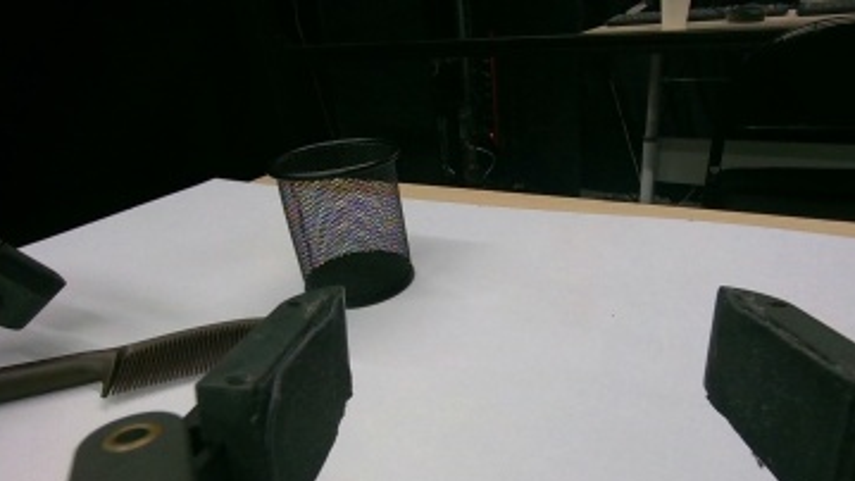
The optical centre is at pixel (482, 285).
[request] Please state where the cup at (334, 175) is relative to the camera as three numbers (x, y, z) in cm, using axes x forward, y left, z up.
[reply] (31.4, 9.0, 6.7)
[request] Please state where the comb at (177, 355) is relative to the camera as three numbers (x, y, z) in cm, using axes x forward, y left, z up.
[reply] (31.8, 18.9, -4.4)
